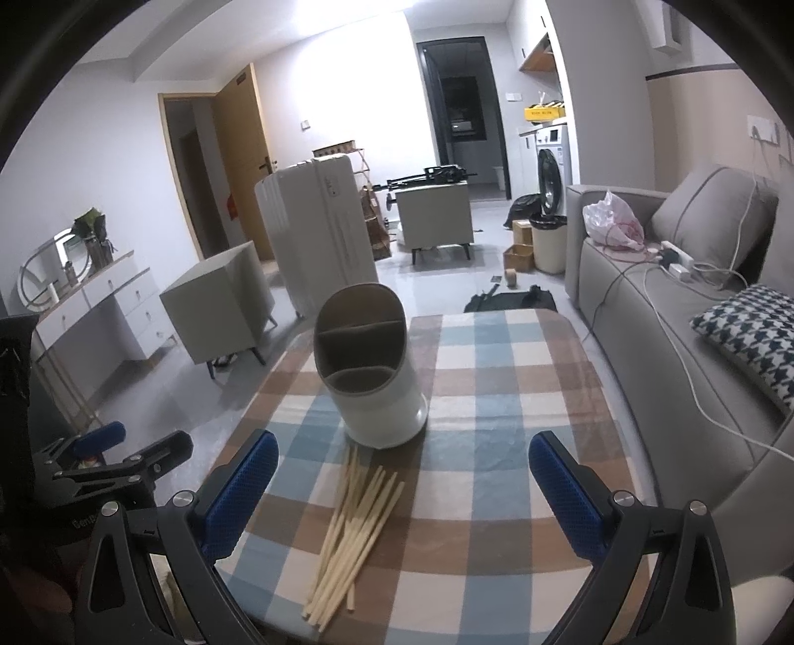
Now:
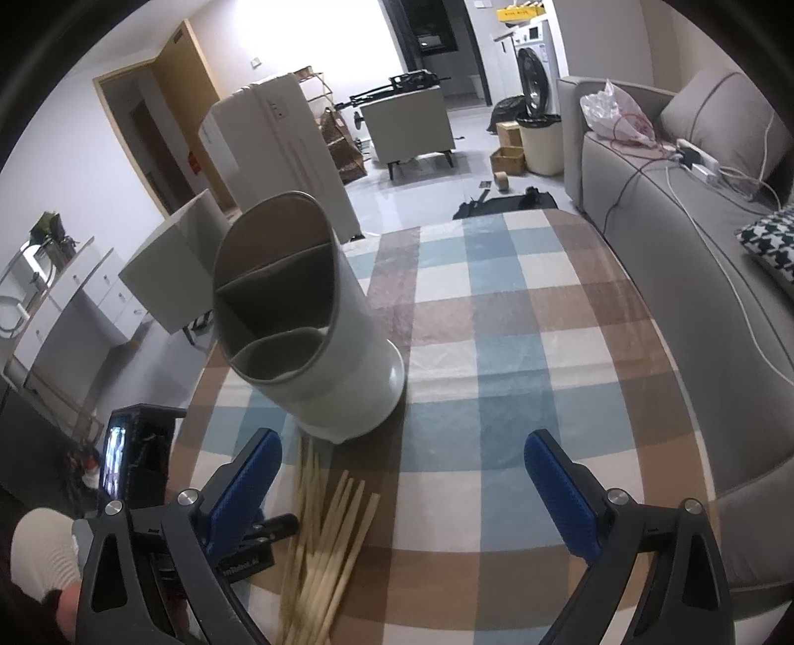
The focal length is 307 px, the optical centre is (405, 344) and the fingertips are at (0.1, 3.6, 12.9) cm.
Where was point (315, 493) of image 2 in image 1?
[356, 480]
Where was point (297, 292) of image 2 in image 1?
[373, 346]
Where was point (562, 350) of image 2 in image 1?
[533, 404]
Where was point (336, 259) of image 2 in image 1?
[405, 330]
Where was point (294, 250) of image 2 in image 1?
[378, 320]
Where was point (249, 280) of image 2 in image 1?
[344, 332]
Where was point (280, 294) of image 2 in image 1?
[362, 345]
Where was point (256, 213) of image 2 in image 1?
[351, 291]
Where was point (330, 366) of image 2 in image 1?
[391, 391]
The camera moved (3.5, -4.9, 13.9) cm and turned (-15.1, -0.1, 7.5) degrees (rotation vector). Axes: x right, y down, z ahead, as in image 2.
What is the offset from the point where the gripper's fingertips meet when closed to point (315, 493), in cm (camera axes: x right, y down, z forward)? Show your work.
Same point in image 1: (356, 480)
Lens distortion: noticeable, but triangulation still works here
With the camera's turn undone = (356, 480) rotated by (15.1, 0.1, -7.5) degrees = (372, 396)
Parallax in y = 396 − 493 = -97 px
Pixels from centre = 396 − 344 = 52 px
Depth = (focal length × move down − pixels from centre × move ahead) ÷ parallax = (307 × (-4.9) − 52 × 13.9) ÷ (-97) = (-1504.3 − 722.8) ÷ (-97) = -2227.1 ÷ (-97) = 23.0 cm
Right of the camera ≈ -7.6 cm
Down from the camera ≈ 12.6 cm
From the fingertips = (right, down, depth) − fingertips = (-7.6, 12.6, 23.0) − (0.1, 3.6, 12.9) = (-7.7, 9.0, 10.1) cm
Would the fingertips close on that exact spot? no
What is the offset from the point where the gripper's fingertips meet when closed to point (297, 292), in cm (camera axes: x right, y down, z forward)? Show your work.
Same point in image 1: (373, 346)
Lens distortion: too large to triangulate
Depth by eye ≈ 20.4 cm
Right of the camera ≈ -7.6 cm
Down from the camera ≈ -3.6 cm
From the fingertips = (right, down, depth) − fingertips = (-7.6, -3.6, 20.4) − (0.1, 3.6, 12.9) = (-7.7, -7.2, 7.5) cm
Would the fingertips close on that exact spot? no
